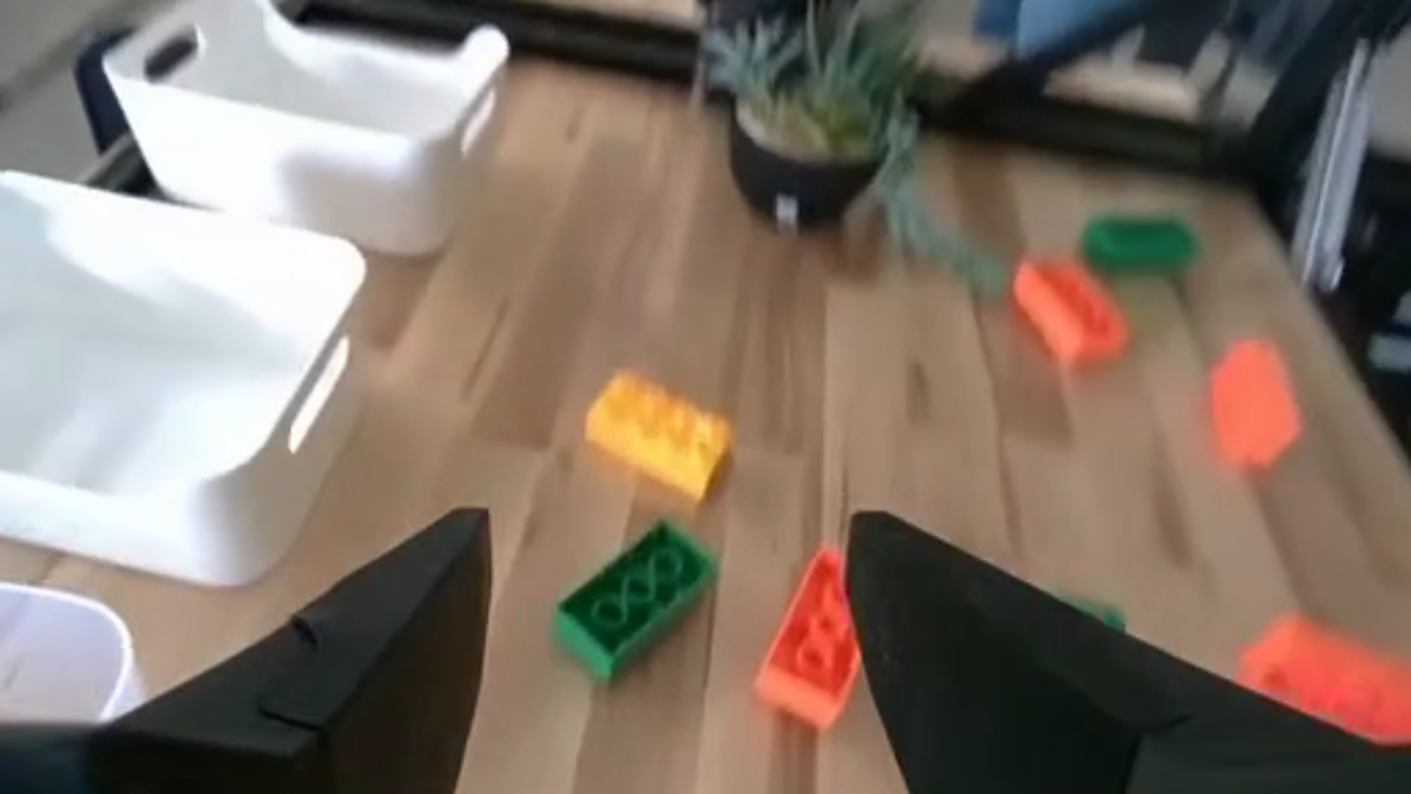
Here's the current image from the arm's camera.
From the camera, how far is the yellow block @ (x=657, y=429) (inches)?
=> 16.3 in, roughly.
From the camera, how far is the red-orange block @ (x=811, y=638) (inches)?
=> 13.7 in, roughly.
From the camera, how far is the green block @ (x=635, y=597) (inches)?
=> 14.1 in, roughly.
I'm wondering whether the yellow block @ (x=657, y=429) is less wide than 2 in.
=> yes
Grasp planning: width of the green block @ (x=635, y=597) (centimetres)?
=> That'd be about 3.5 cm.
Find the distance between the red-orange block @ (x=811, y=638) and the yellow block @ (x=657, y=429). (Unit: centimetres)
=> About 11.8 cm.
